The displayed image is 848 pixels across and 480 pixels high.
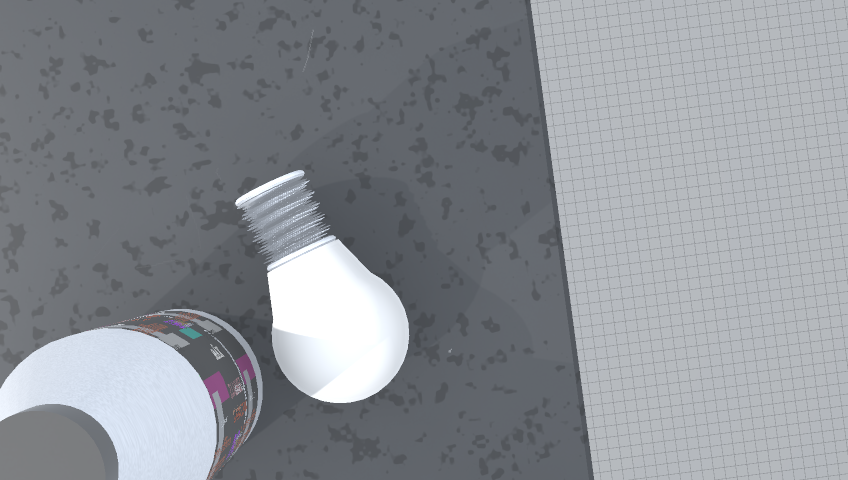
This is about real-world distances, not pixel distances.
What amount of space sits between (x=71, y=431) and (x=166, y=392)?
4.7 centimetres

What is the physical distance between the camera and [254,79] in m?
0.485

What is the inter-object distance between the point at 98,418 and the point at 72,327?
167mm

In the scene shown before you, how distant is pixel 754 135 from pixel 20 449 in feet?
3.437

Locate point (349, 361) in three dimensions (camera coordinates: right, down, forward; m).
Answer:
(-0.023, 0.038, 0.441)

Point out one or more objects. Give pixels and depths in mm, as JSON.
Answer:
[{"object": "bulb", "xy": [323, 300], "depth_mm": 444}]

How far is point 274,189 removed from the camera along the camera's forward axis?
45.5 cm

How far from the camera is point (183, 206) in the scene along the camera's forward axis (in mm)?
485

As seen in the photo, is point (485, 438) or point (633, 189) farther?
point (633, 189)

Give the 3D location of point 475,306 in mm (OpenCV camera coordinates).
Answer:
(18, 23, 485)

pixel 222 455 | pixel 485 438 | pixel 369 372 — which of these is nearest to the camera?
pixel 222 455

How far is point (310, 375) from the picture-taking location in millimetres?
445

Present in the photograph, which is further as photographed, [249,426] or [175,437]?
[249,426]

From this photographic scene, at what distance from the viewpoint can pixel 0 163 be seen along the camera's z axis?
19.10 inches

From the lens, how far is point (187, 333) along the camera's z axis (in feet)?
1.357

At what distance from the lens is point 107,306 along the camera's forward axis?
485mm

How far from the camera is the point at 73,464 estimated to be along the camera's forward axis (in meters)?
0.304

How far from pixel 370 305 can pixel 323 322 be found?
16mm
